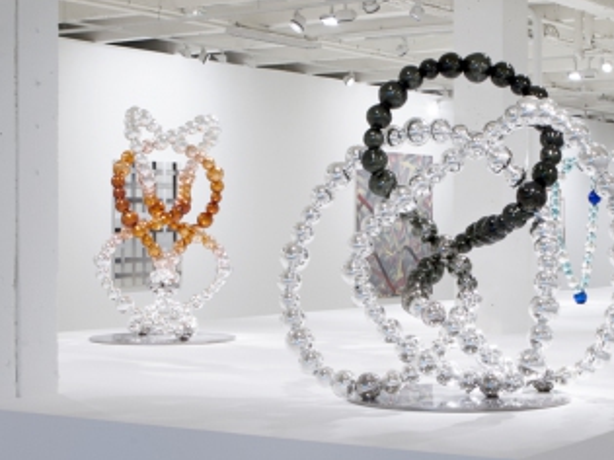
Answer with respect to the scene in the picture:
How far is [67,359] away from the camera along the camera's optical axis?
9.58 metres

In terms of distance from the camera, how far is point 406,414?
688cm

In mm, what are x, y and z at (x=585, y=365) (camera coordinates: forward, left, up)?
(7446, -1457, -708)

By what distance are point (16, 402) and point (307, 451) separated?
201 centimetres

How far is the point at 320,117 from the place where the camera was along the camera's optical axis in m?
19.3

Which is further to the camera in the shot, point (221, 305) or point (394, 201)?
point (221, 305)

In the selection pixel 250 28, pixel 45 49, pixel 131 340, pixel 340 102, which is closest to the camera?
pixel 45 49

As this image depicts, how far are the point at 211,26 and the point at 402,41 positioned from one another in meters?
2.30

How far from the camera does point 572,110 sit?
24575 millimetres

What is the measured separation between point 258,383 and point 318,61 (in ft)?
37.0

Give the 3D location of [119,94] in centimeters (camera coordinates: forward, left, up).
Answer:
(1616, 207, 150)

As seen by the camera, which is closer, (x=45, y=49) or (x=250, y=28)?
(x=45, y=49)

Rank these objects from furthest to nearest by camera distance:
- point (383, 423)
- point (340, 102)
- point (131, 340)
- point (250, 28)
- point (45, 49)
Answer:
point (340, 102) > point (250, 28) > point (131, 340) > point (45, 49) > point (383, 423)

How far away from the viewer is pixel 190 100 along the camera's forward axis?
56.0ft

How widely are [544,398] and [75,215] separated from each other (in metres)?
9.33

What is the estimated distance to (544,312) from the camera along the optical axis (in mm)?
7165

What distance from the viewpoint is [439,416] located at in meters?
6.80

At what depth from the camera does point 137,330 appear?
1145 centimetres

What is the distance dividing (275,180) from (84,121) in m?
3.48

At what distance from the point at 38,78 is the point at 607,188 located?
301cm

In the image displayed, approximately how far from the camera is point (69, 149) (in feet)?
50.9

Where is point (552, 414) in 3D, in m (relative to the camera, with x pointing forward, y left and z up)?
(6.76, -1.16, -0.87)
